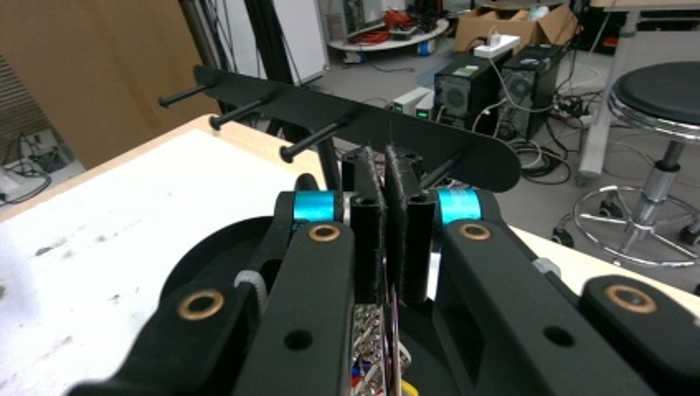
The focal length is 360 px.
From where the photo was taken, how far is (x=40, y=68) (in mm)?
1488

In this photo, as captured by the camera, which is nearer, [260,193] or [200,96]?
[260,193]

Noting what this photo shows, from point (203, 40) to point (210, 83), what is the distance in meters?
1.93

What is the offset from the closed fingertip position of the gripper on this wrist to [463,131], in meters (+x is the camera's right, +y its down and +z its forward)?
(0.037, -0.035, 0.032)

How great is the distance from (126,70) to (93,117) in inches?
10.82

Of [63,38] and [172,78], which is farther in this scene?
[172,78]

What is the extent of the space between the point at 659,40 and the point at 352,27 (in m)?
2.29

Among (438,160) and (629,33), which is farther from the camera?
(629,33)

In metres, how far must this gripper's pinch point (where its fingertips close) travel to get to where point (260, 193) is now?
0.38

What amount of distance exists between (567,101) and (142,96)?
6.979ft

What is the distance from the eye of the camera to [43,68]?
1.50 m

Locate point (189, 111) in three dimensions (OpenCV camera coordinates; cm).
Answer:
(-87.7, -47.8, 195.1)

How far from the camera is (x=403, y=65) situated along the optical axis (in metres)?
2.71

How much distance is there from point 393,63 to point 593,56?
4.336ft

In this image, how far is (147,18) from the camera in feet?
5.46

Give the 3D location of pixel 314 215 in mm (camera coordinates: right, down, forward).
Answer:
(-9, 4, 89)

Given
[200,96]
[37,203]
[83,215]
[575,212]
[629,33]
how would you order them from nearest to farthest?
[83,215] < [37,203] < [575,212] < [629,33] < [200,96]

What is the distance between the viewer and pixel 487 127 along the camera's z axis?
5.339 ft

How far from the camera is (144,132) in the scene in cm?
184.3

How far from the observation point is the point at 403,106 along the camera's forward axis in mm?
1807

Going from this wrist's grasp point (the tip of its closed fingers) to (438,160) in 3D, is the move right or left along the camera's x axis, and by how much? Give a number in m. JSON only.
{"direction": "right", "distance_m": 0.030}

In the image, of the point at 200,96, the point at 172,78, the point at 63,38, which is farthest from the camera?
the point at 200,96

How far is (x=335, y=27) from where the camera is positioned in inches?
116.69

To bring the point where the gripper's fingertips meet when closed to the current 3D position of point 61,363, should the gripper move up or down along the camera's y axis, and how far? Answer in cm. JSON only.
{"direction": "down", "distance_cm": 13.7}

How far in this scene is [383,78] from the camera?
2547 millimetres

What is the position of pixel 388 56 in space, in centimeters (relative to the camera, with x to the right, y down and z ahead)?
(32.0, -115.7, 291.4)

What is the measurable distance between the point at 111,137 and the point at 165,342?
2088 millimetres
